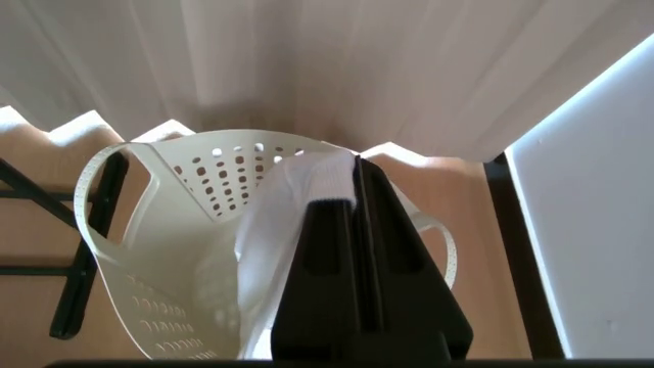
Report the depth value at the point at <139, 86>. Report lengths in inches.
25.0 inches
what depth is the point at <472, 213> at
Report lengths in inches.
35.0 inches
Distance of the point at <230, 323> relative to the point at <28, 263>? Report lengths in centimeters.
42.0 centimeters
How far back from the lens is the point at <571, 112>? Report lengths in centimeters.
70.6 centimeters
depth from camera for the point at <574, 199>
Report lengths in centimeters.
68.4 centimeters
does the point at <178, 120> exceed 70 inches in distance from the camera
nope
